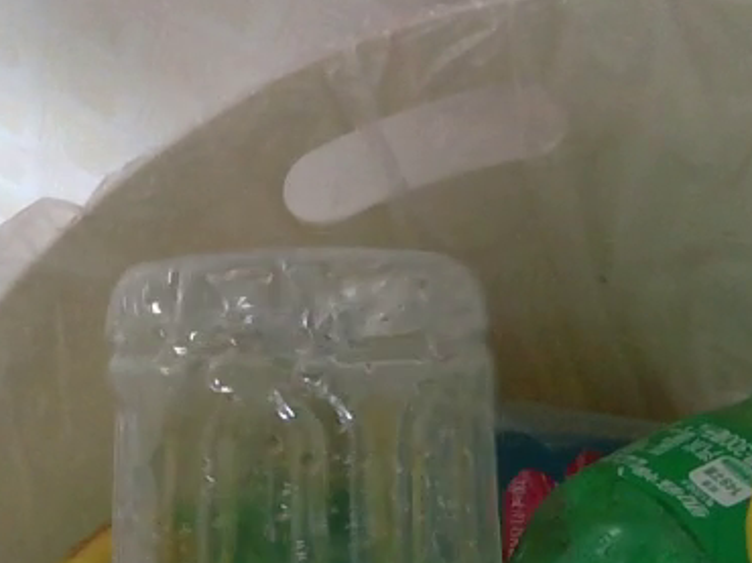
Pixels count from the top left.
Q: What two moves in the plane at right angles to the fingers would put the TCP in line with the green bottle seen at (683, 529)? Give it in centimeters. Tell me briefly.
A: I'd say 6.7 cm right and 6.1 cm down.
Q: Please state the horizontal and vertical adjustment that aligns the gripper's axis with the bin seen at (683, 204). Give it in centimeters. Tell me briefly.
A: The gripper should go 9.4 cm right and 3.0 cm down.
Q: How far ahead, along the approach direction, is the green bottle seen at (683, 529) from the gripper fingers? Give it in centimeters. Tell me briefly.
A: I'd say 5.1 cm.
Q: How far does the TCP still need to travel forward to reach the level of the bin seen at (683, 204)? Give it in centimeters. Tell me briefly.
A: 14.2 cm forward.
